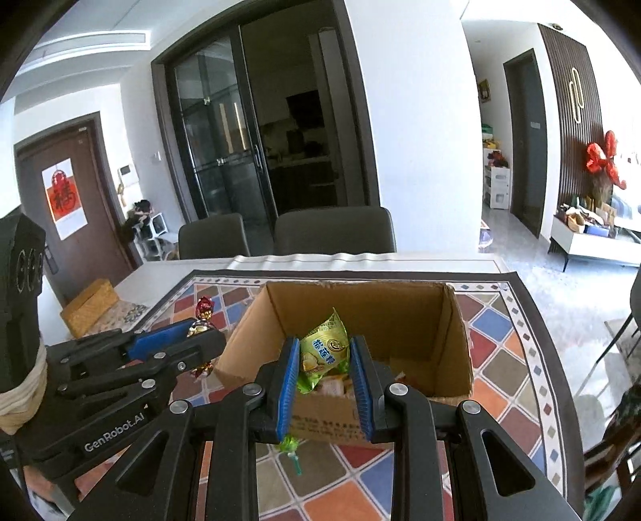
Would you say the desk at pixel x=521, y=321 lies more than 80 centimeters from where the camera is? No.
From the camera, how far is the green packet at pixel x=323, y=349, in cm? I'd say 10.9 centimeters.
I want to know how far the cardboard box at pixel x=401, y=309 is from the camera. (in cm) The camera is 28.4 centimeters from the cardboard box at pixel x=401, y=309.
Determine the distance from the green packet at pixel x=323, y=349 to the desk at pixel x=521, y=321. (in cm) I'd say 44.0 centimeters.
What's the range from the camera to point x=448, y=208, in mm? That's 1200 millimeters.
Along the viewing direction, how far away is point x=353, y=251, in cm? The camera is 69.4 centimeters from point x=353, y=251.
